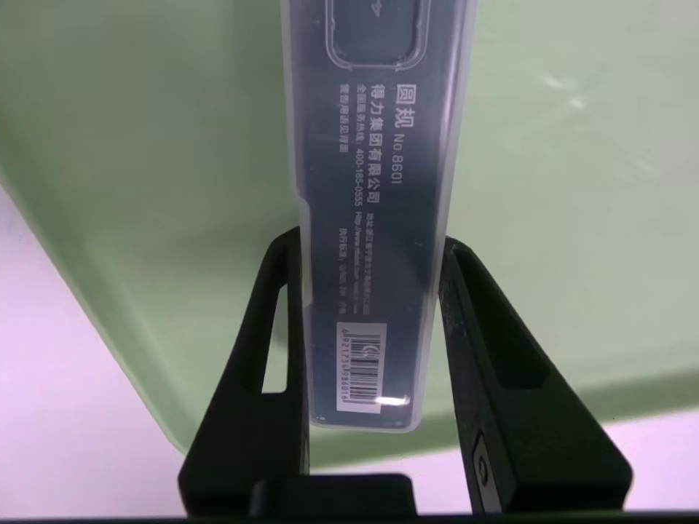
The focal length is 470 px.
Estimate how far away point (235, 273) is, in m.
0.154
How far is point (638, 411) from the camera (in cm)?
17.4
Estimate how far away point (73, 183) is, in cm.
14.0
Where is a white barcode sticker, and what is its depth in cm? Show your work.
Pixel: (362, 365)
Edge pixels: (337, 367), (383, 368)
Size in the image = √((383 - 337)² + (368 - 367)²) = 46 px
Real size ≈ 1.5 cm
Distance from the camera = focal length · real size / size in the image = 470 · 1.5 / 46 = 15.3 cm
